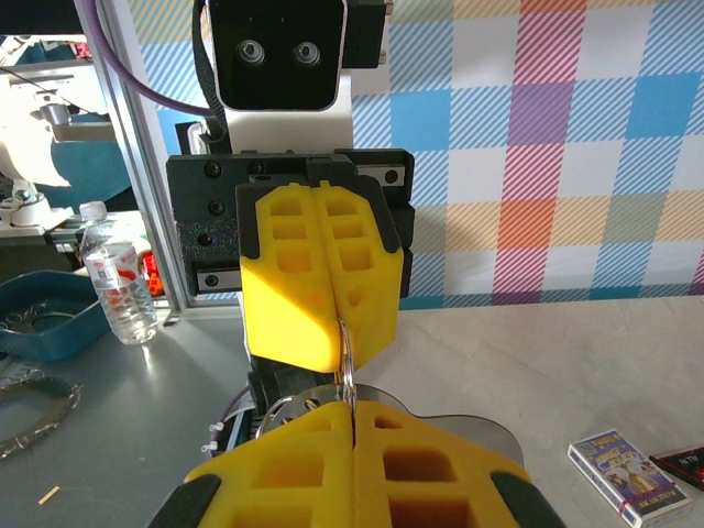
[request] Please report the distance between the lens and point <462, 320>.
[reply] Relative to the camera, point <462, 320> sits at a depth of 69.0 cm.
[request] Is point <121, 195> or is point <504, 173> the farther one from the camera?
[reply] Looking at point <121, 195> and point <504, 173>, the one further back is point <121, 195>.
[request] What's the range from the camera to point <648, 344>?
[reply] Point <648, 344> lies at roughly 60.4 cm from the camera.
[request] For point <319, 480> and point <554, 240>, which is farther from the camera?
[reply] Between point <319, 480> and point <554, 240>, the more distant from the lens is point <554, 240>.
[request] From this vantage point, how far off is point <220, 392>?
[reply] The z-distance from the camera to point <220, 392> is 58.3 cm.
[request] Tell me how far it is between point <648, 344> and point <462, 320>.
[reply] The Euclidean distance from point <648, 344> to point <462, 320> measures 25.7 cm.
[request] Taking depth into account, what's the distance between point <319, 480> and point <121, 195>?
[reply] Point <319, 480> and point <121, 195> sit about 124.3 cm from each other.
